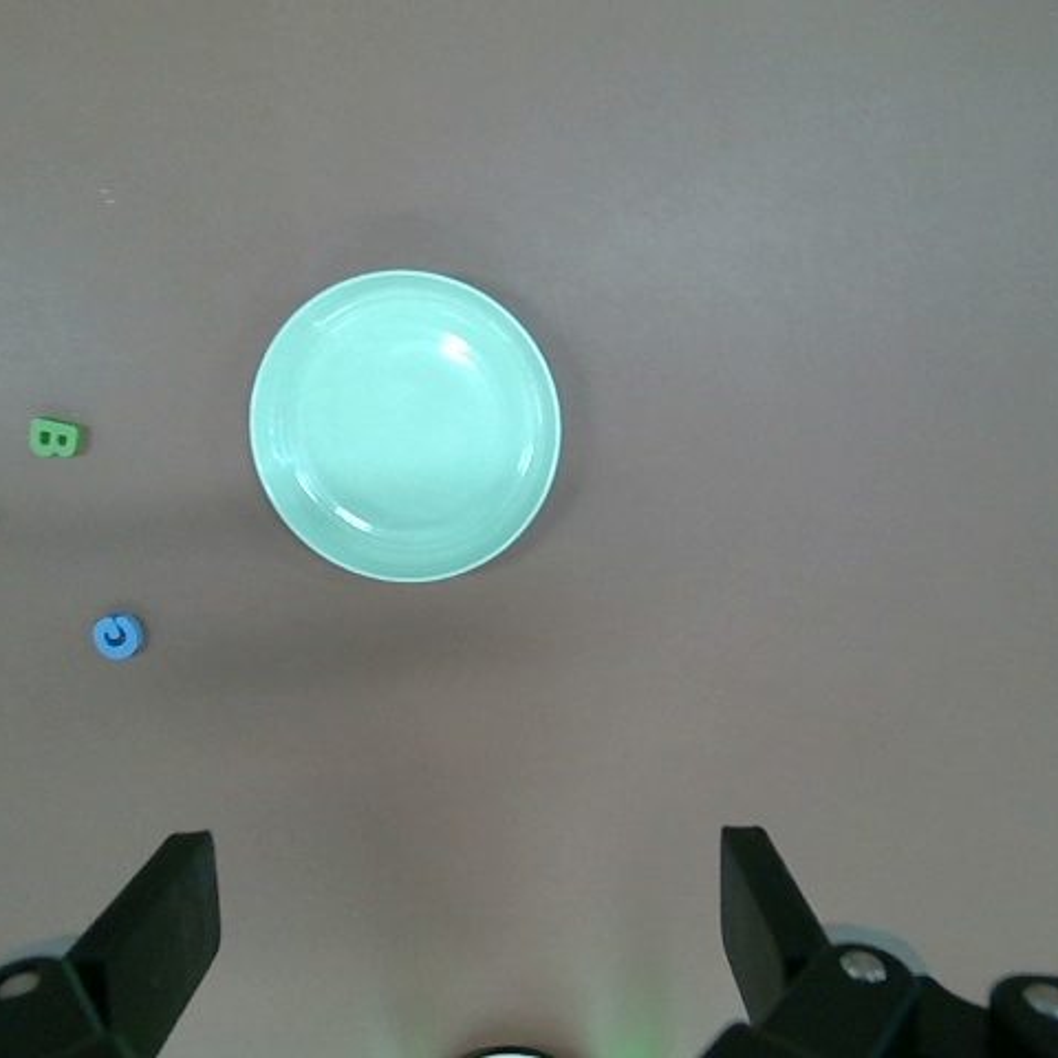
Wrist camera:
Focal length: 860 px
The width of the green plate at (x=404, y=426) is 199 millimeters.
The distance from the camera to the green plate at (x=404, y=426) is 565 millimeters.
